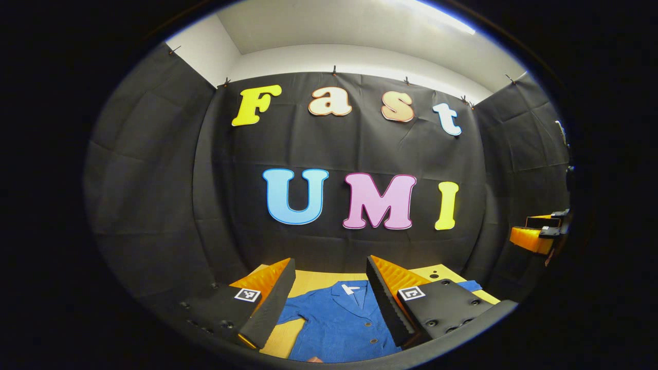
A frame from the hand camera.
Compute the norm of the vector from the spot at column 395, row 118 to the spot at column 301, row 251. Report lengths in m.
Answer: Roughly 0.971 m.
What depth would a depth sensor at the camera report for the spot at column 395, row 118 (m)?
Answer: Looks like 0.769 m.
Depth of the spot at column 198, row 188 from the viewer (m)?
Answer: 0.759 m or so.
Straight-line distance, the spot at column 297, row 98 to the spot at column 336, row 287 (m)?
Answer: Looks like 1.154 m.
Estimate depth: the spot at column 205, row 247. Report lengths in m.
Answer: That's 0.750 m.
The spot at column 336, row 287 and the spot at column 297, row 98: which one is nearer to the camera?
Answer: The spot at column 336, row 287 is the nearer one.
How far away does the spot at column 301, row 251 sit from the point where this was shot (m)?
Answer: Roughly 0.827 m.
